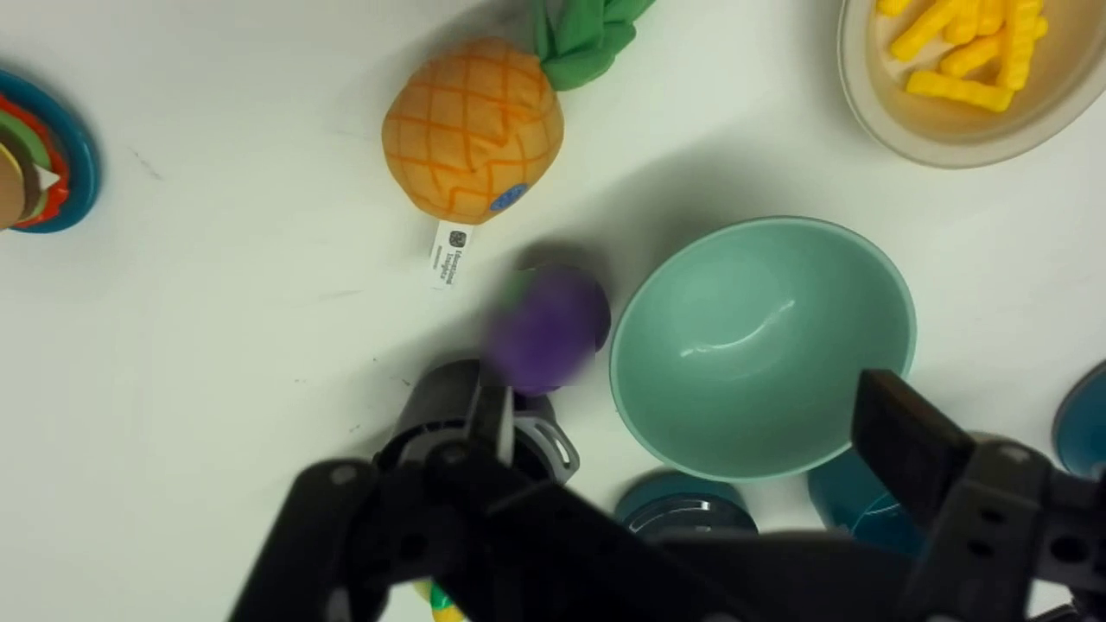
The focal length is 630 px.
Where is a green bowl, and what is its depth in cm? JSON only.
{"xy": [761, 346], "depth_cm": 42.9}
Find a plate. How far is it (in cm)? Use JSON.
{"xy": [975, 136], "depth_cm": 36.2}
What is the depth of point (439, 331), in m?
0.440
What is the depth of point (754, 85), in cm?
37.2
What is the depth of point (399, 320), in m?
0.436
